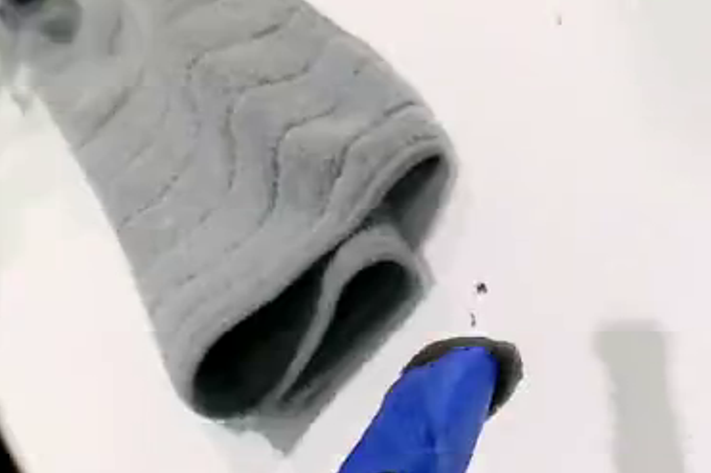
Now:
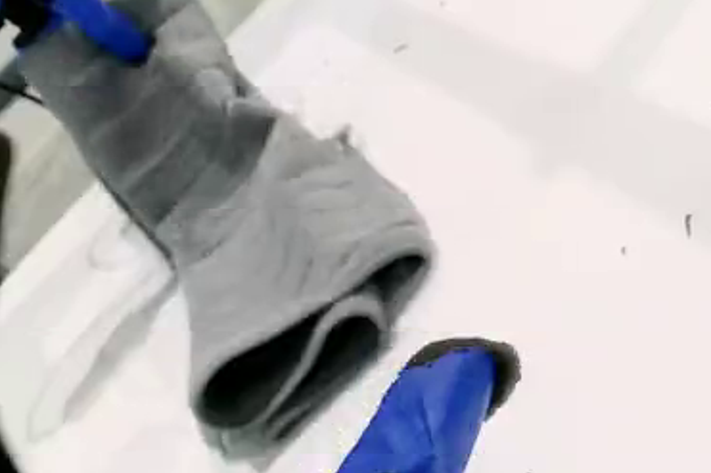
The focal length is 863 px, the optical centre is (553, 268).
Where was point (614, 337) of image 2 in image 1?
[572, 138]
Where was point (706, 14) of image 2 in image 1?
out of view
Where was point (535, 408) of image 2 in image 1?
[493, 215]
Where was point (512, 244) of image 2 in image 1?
[449, 20]
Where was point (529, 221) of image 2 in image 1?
out of view
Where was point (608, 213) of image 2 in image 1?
out of view
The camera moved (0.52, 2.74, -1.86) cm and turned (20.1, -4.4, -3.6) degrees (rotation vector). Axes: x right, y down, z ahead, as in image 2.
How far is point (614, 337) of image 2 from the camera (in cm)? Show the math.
Match in image 1: (572, 138)
Lens distortion: small
Corrected for the turn = (572, 138) rotated by (-20.1, 4.4, 3.6) degrees = (638, 448)
Disparity in y = 448 - 337 = 111 px
Pixels from centre = 448 - 268 = 180 px
Depth = (focal length * move down - pixels from centre * move ahead) / disparity = (863 * 2.74 - 180 * (-1.86)) / 111 = (2364.62 - (-334.8)) / 111 = 2699.42 / 111 = 24.3 cm
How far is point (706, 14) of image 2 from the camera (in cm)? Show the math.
Match in image 1: out of view, so can't triangulate
Depth by eye ~ 30.1 cm
